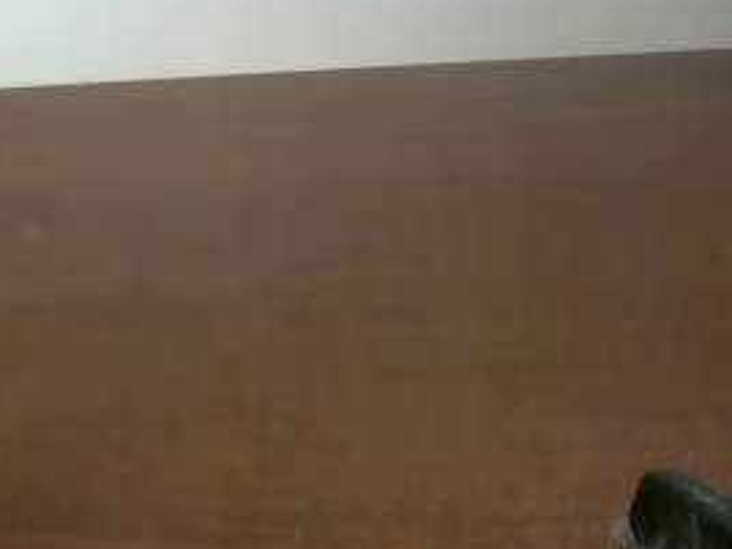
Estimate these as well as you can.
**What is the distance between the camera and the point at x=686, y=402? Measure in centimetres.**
around 35.9 centimetres

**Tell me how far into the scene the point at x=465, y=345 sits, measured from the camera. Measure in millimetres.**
around 382 millimetres

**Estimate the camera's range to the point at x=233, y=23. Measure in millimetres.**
around 589 millimetres

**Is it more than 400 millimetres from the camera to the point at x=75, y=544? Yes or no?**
no

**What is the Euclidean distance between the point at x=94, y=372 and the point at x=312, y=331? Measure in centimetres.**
around 9.4 centimetres

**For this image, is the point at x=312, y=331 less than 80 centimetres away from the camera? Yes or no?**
yes

